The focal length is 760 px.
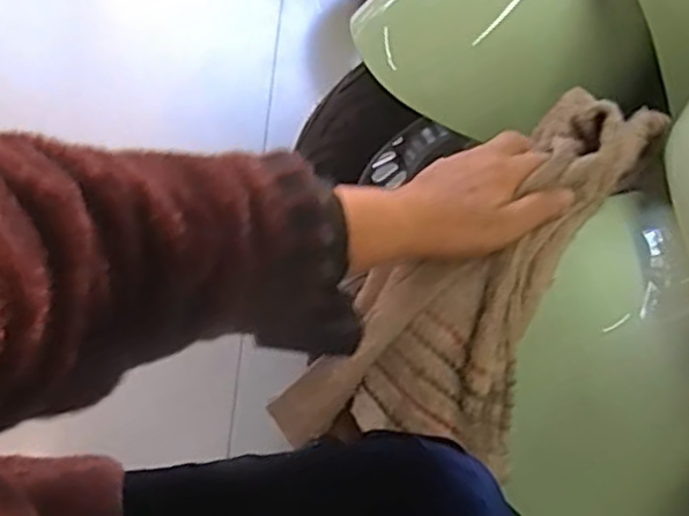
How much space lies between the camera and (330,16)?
1489mm

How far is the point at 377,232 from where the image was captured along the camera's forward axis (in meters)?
0.461

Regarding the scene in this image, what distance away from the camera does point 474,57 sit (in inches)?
29.37

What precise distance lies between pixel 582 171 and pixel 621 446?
184mm

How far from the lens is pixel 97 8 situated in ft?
4.706

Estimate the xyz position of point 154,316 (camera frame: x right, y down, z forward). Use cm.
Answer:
(-9.6, 3.0, 38.6)

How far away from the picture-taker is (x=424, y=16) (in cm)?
74.7

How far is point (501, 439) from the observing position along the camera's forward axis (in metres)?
0.529

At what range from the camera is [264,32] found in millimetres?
1444

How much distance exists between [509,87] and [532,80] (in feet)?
0.077

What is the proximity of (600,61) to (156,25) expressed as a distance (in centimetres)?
95.1

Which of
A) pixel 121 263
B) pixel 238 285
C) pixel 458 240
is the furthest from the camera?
pixel 458 240

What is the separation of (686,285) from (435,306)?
16.5cm

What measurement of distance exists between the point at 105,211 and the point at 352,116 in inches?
19.53

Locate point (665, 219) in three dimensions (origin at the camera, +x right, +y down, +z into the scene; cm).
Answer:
(21.9, -2.6, 51.3)

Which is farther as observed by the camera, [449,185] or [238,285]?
[449,185]

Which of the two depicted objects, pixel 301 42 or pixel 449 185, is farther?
pixel 301 42

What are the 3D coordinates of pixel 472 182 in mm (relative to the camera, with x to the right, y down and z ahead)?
(84, -49, 497)

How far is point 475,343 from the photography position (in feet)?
1.659

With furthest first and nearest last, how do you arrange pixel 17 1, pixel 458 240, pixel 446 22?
pixel 17 1 → pixel 446 22 → pixel 458 240

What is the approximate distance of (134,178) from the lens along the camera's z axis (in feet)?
1.190
